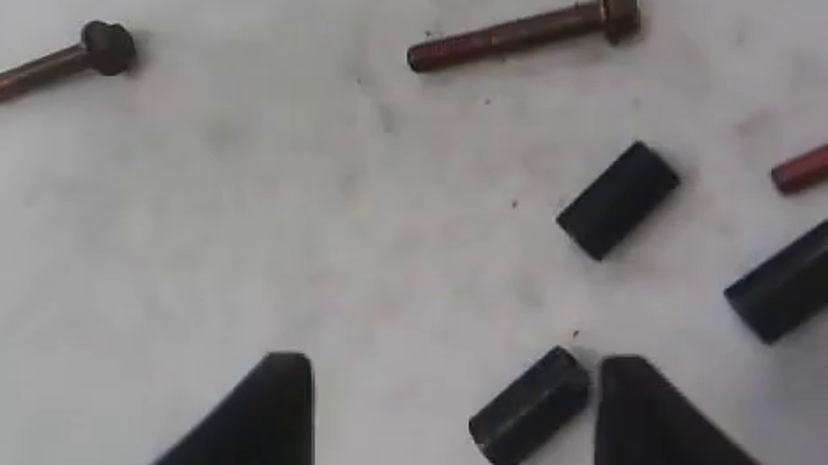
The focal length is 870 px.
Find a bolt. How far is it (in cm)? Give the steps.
Position in the image: (611, 15)
Edges: (438, 39), (639, 9)
Apparent span = √((639 − 438)² + (39 − 9)²) = 203 px
Physical span ≈ 6.4 cm
Distance from the camera = focal length × physical span ÷ apparent span = 870 × 6.4 ÷ 203 = 27.4 cm
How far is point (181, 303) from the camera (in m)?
0.29
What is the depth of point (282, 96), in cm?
29.9
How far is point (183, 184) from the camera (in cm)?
30.2
